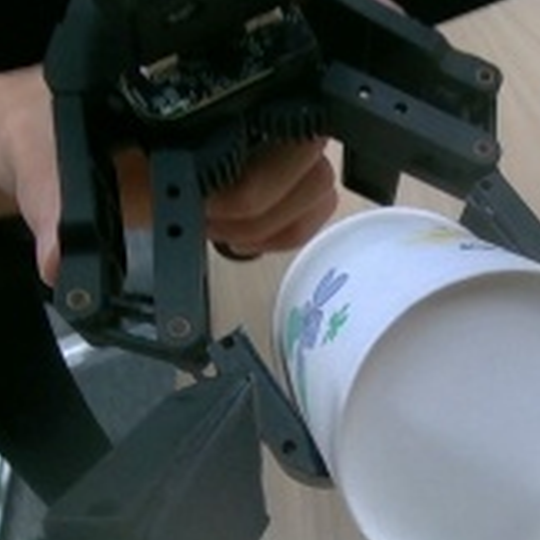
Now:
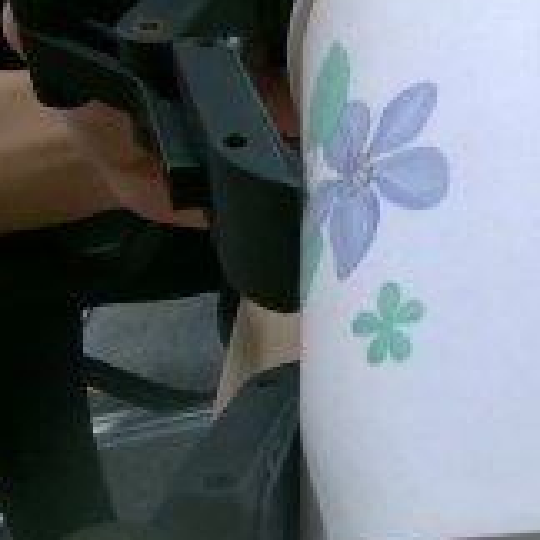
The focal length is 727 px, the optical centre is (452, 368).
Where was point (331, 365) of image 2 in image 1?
moved
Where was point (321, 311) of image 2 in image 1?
moved
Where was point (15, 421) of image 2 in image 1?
[4, 392]
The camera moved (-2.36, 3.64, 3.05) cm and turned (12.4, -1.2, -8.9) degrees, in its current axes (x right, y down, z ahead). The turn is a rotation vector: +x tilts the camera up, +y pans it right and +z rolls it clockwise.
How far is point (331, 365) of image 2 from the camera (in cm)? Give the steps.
In image 1: it moved, so can't triangulate
Depth by eye ≈ 6.8 cm
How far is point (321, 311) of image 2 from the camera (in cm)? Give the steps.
In image 1: it moved, so can't triangulate
Depth by eye ≈ 7.1 cm
